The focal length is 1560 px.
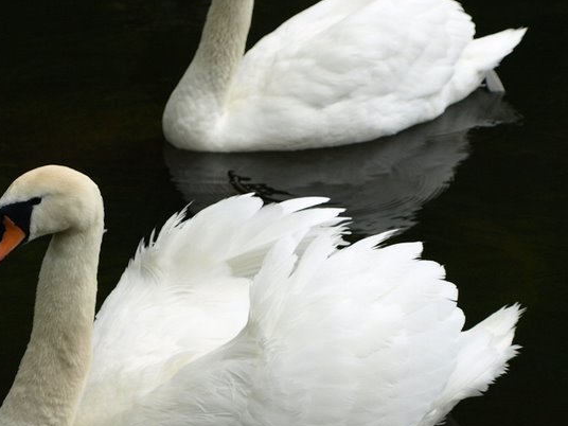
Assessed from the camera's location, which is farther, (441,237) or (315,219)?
(441,237)

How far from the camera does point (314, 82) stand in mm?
9274

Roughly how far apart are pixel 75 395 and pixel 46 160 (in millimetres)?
3528

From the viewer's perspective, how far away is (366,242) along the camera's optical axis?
5.95 meters

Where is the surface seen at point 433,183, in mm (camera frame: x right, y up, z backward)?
(838, 162, -8805)

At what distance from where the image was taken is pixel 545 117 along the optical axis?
9603 mm

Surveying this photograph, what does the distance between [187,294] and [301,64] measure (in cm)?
334

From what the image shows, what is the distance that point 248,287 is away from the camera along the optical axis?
633 cm

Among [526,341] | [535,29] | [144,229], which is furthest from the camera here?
[535,29]

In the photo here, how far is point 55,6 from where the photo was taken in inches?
460

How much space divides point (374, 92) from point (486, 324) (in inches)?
128

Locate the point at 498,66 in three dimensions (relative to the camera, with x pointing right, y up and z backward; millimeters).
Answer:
(1448, 990, -10696)

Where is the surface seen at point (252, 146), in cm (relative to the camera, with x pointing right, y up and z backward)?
(-19, 39, -931)

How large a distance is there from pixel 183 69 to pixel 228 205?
14.2 ft

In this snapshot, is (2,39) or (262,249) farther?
(2,39)

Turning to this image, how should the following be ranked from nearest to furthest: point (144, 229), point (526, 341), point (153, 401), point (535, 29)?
point (153, 401)
point (526, 341)
point (144, 229)
point (535, 29)

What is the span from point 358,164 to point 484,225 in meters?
1.20

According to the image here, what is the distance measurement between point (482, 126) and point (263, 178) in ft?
4.88

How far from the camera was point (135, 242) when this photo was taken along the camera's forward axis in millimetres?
8049

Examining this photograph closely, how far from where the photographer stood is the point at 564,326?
279 inches

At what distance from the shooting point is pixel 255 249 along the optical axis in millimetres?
6293

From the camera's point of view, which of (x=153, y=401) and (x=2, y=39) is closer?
(x=153, y=401)

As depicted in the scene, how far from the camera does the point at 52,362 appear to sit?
5.69 m
